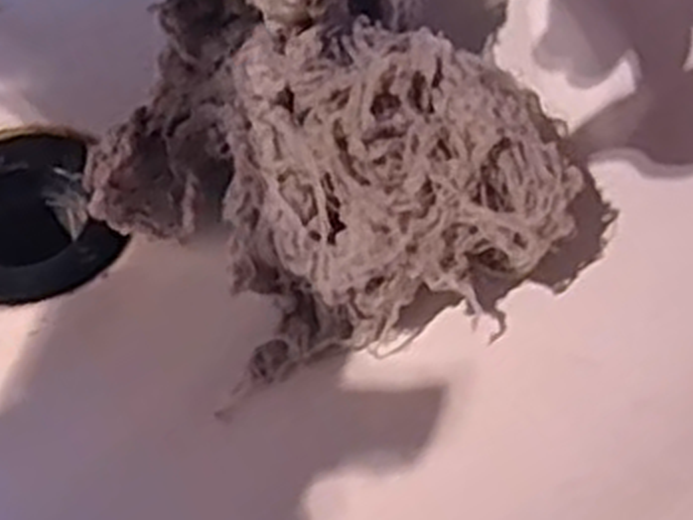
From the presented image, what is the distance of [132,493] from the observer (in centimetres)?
23.9

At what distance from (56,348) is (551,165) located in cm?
13.3

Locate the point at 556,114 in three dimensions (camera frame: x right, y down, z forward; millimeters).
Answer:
(52, -37, 277)

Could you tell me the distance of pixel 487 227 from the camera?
0.234 meters

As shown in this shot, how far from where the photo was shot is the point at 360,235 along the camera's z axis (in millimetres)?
241

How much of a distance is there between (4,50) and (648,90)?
0.190m

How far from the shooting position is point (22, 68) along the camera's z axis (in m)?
0.333

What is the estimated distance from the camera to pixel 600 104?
26.9 cm

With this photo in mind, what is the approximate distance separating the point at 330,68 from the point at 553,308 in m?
0.072

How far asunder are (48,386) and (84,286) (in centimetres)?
3.4

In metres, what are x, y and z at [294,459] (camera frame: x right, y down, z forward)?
(-0.011, 0.042, 0.237)

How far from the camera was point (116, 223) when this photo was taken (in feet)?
0.947

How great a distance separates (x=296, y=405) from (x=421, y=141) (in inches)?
2.60

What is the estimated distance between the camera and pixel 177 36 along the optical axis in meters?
0.276

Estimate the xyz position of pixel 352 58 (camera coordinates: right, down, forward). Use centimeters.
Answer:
(0.1, -4.6, 25.1)

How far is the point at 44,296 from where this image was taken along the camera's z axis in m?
0.294

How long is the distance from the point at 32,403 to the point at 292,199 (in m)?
0.083

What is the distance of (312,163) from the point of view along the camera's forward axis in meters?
0.248
